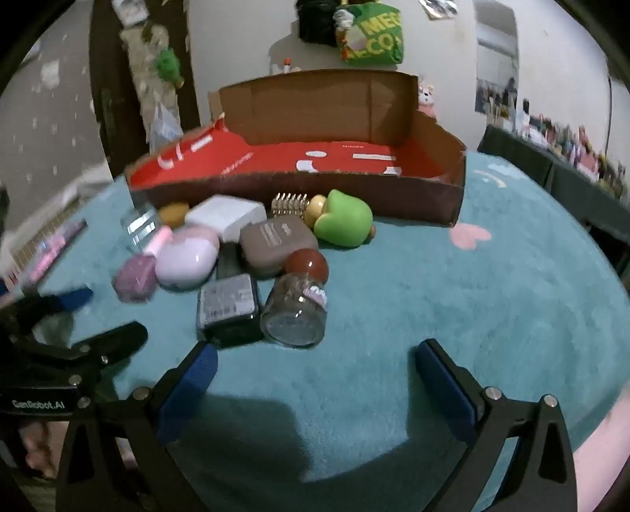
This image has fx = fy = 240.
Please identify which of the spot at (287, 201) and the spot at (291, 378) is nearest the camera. the spot at (291, 378)
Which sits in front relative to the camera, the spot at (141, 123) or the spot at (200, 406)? the spot at (200, 406)
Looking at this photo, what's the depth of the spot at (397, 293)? roughly 15.5 cm
